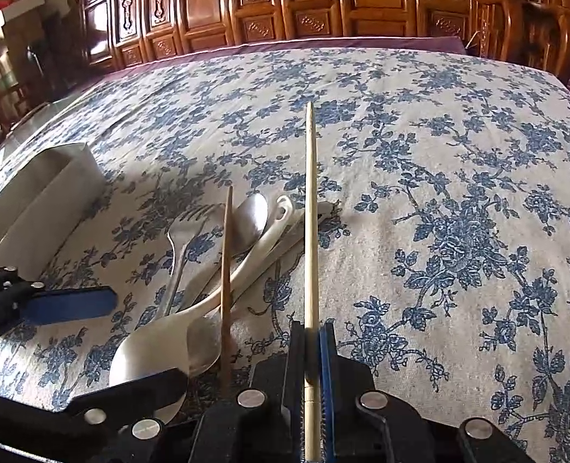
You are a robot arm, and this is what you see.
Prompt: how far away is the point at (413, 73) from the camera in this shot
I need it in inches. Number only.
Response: 16.3

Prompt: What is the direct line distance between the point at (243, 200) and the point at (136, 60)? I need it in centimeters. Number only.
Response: 158.3

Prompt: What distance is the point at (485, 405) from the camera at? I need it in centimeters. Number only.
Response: 12.4

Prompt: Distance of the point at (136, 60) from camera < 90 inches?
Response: yes

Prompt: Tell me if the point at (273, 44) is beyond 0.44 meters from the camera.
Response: yes

